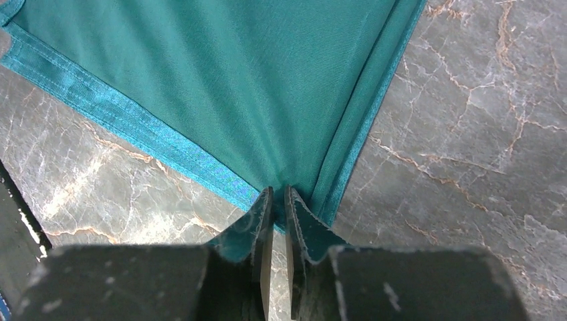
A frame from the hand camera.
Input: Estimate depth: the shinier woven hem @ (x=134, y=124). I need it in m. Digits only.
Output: 0.180
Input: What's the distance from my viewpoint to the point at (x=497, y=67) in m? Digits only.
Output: 0.127
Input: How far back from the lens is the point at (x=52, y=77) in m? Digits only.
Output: 0.194
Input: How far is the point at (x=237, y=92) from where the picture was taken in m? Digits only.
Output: 0.161
